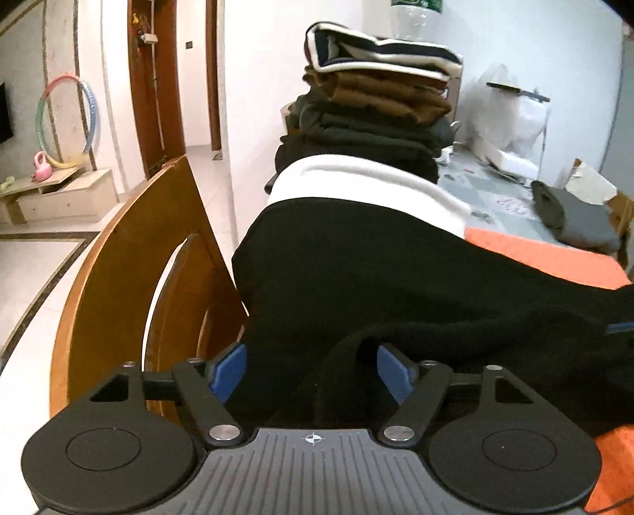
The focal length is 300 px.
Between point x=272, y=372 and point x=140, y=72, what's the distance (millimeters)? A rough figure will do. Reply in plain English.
They're about 3218 millimeters apart.
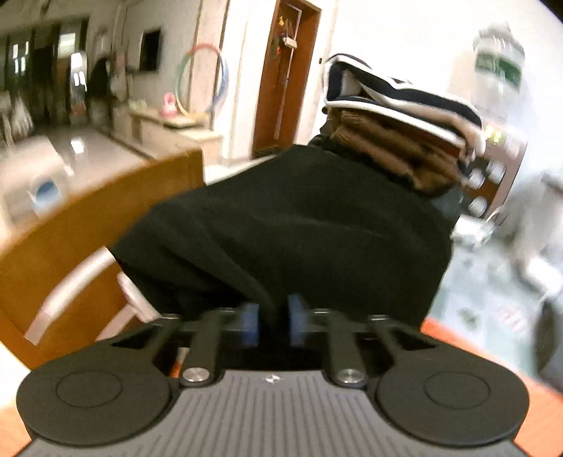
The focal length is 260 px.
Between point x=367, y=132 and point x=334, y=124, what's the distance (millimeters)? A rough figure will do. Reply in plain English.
They're about 51 millimeters apart.
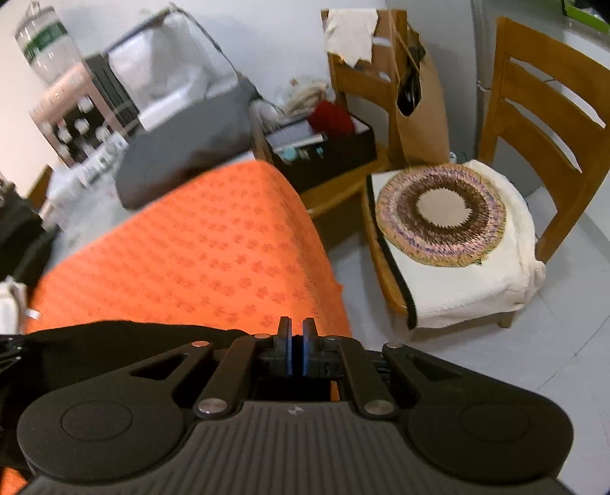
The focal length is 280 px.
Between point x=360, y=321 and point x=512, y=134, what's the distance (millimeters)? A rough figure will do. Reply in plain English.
They're about 817 millimeters apart.
